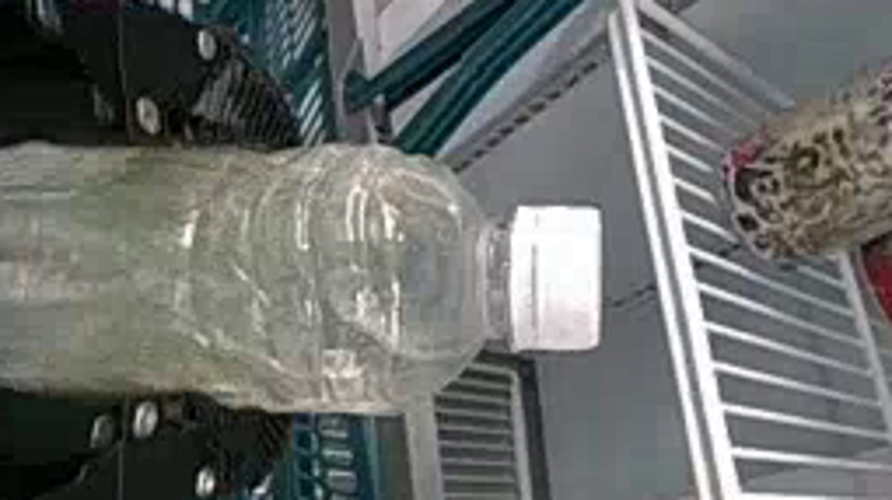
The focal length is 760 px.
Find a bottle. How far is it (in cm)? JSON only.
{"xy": [288, 281], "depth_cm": 14.5}
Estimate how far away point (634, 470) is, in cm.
74.9
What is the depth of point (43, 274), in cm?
14.3
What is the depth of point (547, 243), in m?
0.15
